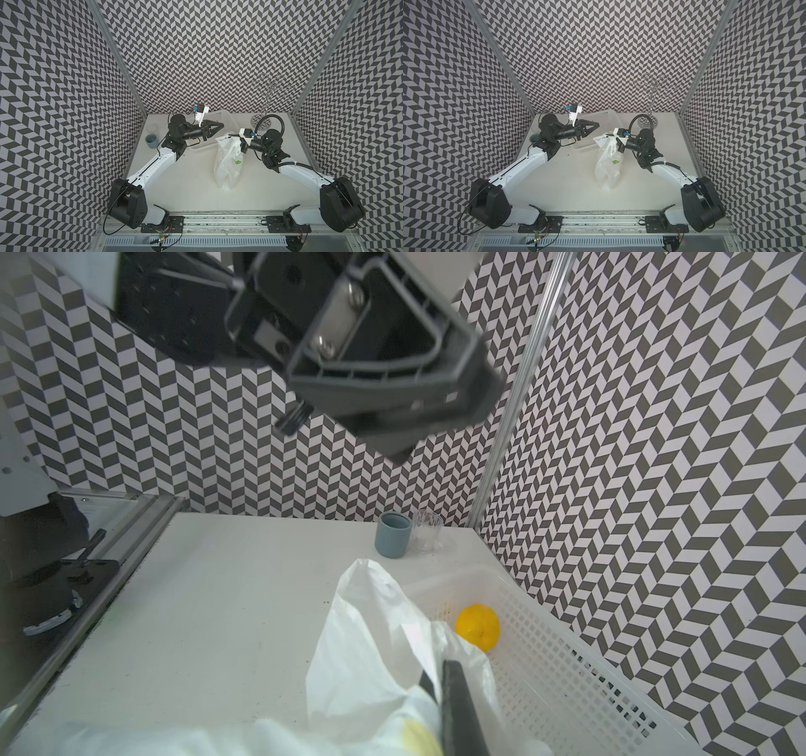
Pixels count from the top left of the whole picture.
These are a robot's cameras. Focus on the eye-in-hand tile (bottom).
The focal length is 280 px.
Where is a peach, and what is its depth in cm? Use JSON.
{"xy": [477, 627], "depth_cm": 45.2}
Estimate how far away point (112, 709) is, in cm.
28.6
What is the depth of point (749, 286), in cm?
34.8
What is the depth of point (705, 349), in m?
0.386
